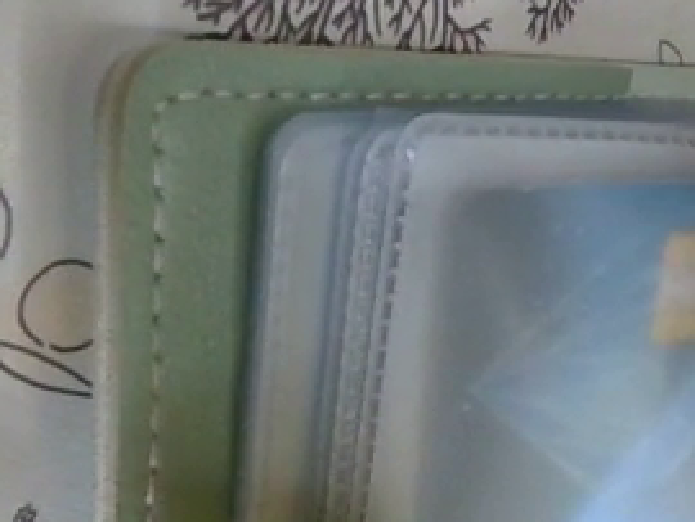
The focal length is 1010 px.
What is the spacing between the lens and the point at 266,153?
7.8 centimetres

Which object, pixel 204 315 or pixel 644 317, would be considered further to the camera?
pixel 644 317

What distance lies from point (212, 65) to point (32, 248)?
1.9 centimetres

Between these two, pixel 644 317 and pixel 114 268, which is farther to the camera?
pixel 644 317

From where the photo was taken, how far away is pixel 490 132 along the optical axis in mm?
86

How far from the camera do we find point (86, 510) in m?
0.081

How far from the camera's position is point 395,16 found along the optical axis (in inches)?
3.41

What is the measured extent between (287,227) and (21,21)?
2.4cm

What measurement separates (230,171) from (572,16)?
0.139 feet

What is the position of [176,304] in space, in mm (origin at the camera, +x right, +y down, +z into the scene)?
(-13, 3, 78)

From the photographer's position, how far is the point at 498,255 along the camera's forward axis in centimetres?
8.9

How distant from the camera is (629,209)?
9.7 centimetres

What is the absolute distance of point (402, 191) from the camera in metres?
0.082

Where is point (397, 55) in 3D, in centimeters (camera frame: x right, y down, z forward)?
(0.4, -1.8, 8.6)

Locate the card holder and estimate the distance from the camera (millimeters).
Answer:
(166, 366), 79 millimeters

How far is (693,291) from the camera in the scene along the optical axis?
0.104 m

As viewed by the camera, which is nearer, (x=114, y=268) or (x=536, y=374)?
(x=114, y=268)
